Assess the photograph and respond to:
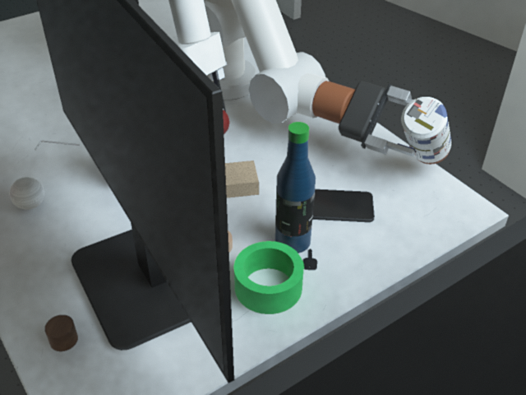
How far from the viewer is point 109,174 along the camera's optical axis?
0.916m

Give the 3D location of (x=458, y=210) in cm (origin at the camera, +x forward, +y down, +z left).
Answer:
(112.8, 2.2, -34.4)

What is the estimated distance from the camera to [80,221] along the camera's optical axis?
1.101m

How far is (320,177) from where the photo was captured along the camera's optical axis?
1.192m

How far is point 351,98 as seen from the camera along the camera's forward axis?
3.772 ft

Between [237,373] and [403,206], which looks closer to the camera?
[237,373]

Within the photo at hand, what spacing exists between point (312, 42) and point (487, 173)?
1226 mm

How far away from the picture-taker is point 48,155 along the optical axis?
48.64 inches

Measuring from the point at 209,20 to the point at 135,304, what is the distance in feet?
1.996

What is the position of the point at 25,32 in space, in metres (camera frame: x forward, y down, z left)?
(1.605, -0.414, 0.595)

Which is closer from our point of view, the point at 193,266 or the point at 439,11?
the point at 193,266

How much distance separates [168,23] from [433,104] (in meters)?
0.852

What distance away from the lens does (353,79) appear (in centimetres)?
304.1

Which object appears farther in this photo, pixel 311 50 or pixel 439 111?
pixel 311 50

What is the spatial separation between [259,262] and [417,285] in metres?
0.460

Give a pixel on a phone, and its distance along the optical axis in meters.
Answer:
[343,206], 1.122 meters

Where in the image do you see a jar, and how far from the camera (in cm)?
[426, 129], 103.0 cm

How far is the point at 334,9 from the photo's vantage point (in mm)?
3590

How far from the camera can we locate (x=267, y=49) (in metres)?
1.175
